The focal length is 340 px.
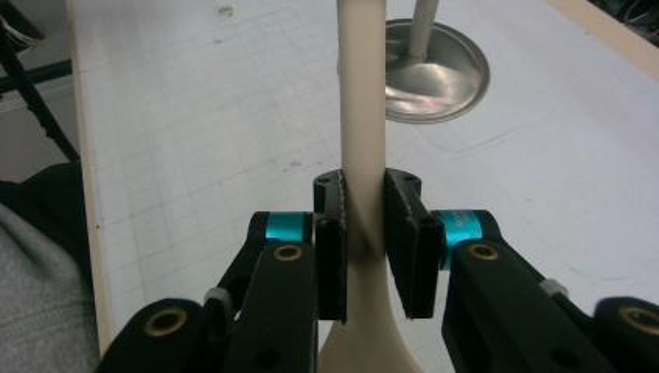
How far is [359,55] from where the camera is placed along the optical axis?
0.303 ft

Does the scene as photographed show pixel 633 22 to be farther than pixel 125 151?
Yes

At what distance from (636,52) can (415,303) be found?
421 millimetres

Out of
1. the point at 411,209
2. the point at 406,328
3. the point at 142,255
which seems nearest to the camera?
the point at 411,209

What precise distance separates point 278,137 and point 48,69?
1455 mm

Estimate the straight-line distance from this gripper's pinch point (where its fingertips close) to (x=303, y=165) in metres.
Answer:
0.175

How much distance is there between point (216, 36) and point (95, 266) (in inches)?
10.33

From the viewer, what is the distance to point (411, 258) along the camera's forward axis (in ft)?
0.253

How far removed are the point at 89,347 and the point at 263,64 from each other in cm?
29.6

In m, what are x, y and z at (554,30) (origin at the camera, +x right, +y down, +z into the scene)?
(0.241, -0.167, 0.359)

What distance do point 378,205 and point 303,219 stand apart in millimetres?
32

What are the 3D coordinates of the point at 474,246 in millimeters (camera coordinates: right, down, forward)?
(30, 12, 69)

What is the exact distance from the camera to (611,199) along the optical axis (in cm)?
25.8

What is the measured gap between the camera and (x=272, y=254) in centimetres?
6.7

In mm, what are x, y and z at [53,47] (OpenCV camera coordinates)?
(-1128, -568, 1374)

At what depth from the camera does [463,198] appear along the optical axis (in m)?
0.262

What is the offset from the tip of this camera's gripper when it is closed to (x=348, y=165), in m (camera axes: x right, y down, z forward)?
(-0.003, -0.013, -0.010)

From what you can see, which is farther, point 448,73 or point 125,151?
point 448,73

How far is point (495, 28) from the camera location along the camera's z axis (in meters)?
0.363

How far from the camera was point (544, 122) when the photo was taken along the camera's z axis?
0.297 metres

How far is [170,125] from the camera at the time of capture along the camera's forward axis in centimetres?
31.2

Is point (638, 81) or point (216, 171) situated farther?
point (638, 81)

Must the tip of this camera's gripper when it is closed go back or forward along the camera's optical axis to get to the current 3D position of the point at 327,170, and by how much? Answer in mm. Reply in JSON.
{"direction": "forward", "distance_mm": 168}

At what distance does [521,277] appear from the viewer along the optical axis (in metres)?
0.060

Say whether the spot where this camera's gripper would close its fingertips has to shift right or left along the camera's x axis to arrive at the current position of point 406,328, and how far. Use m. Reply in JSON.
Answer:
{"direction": "right", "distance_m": 0.041}

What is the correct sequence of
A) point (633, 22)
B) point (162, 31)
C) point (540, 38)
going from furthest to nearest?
point (633, 22) > point (162, 31) > point (540, 38)

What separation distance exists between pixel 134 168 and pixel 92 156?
4.6cm
